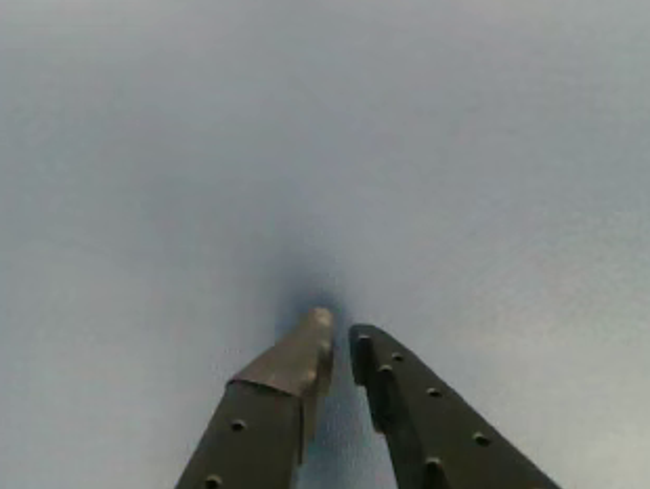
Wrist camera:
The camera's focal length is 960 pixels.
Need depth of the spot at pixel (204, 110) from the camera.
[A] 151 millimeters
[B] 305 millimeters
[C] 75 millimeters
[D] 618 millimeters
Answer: [A] 151 millimeters
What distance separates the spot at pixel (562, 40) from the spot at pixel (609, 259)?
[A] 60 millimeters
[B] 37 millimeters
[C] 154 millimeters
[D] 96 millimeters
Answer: [B] 37 millimeters
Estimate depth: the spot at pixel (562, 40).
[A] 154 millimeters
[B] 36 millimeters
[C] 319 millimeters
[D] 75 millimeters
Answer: [A] 154 millimeters
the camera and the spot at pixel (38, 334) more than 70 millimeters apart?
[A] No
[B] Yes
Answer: [B] Yes
